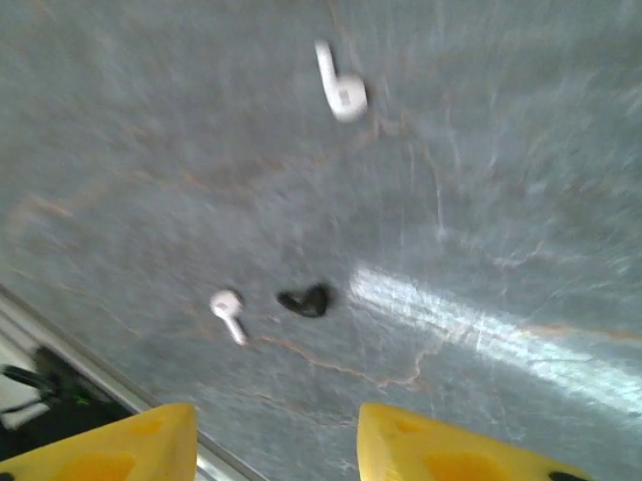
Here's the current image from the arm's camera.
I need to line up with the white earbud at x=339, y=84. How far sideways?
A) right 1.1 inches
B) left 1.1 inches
A) right 1.1 inches
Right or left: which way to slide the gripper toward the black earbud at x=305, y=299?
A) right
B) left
A) right
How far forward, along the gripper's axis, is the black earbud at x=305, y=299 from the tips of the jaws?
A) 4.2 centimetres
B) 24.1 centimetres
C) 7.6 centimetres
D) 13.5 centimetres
D) 13.5 centimetres
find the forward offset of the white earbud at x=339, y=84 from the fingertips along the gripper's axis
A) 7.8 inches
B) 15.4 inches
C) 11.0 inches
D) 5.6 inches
D) 5.6 inches
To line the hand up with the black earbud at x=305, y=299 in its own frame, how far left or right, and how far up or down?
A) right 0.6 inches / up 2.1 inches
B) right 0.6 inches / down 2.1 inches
B) right 0.6 inches / down 2.1 inches
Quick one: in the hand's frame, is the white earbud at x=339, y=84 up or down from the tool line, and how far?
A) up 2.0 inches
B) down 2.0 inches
A) up 2.0 inches
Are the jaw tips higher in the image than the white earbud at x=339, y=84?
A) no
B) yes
A) no
